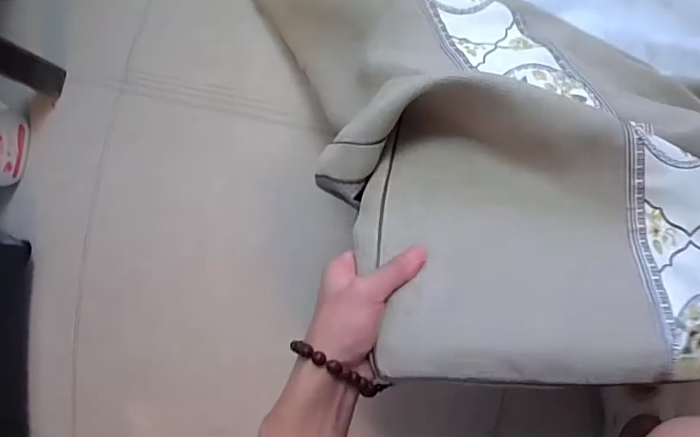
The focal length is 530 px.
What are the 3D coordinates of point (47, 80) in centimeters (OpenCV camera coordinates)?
(-66.8, -25.5, 97.2)

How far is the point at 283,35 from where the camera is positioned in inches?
31.99

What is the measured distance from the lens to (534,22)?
592mm

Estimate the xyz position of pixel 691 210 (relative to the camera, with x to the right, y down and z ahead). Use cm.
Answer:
(31.1, 0.2, 41.3)

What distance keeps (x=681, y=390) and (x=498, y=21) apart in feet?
1.871

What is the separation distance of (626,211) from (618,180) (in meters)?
0.030

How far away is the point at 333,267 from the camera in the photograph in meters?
0.441

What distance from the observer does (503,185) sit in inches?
18.29

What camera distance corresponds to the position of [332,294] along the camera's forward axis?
408mm

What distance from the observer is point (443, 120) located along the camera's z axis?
47.9 centimetres

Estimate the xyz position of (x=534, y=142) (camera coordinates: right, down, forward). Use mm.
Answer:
(167, -68, 456)

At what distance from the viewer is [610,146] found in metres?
0.422

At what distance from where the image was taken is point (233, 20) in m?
0.898

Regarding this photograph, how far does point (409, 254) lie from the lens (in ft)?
1.377
